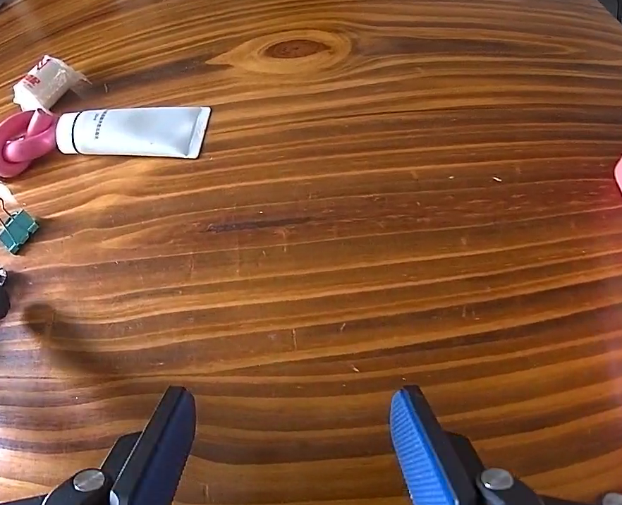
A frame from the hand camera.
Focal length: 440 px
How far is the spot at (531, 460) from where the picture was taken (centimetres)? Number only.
15.0
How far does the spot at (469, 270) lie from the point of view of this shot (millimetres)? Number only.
197
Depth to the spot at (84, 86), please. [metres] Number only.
0.313
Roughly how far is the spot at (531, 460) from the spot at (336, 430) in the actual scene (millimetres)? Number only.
85
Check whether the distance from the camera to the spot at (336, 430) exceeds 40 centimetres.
Nope.
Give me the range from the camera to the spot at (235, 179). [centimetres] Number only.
23.7
